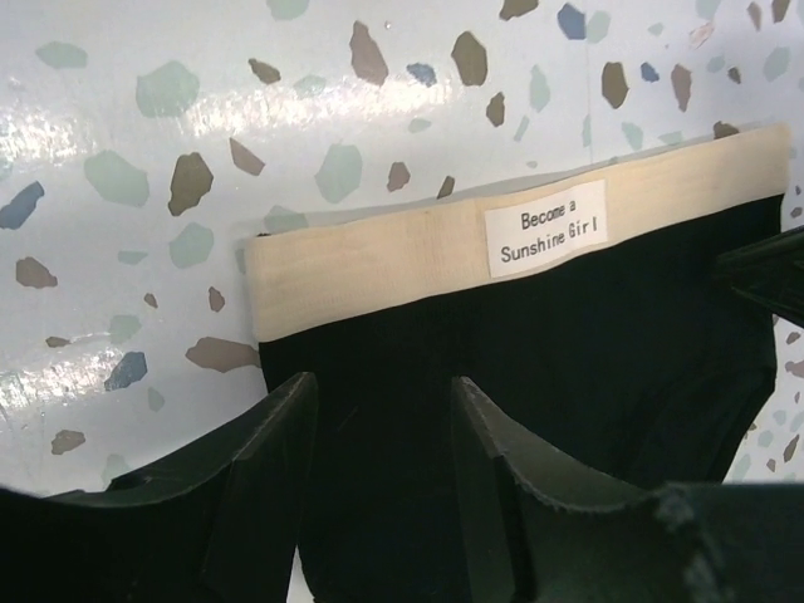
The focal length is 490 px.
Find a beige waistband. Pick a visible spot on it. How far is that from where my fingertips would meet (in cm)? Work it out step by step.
Where the fingertips would meet: at (382, 386), depth ~ 14.8 cm
Beige waistband: at (314, 277), depth ~ 17.8 cm
Ahead = object depth - fingertip depth = 17.8 - 14.8 = 3.0 cm
Right of the fingertips ~ -2.7 cm
Down from the fingertips ~ -3.5 cm
Straight-line distance = sqrt(ahead**2 + right**2 + down**2) = sqrt(3.0**2 + (-2.7)**2 + (-3.5)**2) = 5.3 cm
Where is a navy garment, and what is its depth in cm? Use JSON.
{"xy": [618, 352], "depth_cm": 24.0}
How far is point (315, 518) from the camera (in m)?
0.195
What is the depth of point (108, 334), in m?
0.157
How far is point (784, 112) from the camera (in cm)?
25.5
